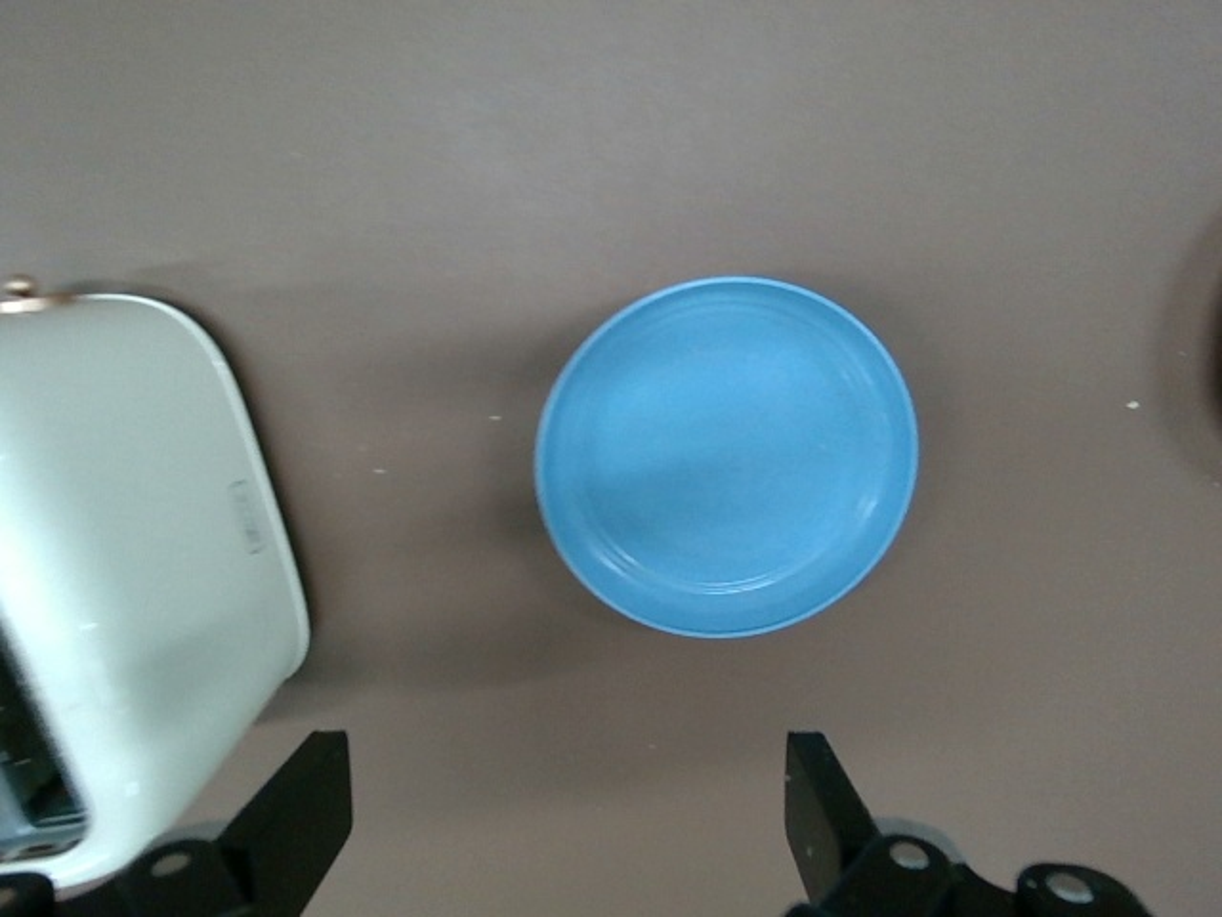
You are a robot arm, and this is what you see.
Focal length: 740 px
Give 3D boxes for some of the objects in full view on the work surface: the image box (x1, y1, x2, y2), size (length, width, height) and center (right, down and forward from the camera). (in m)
blue plate: [535, 277, 918, 638]; [0.193, 0.192, 0.021]; [0.061, 0.003, 0.399] m

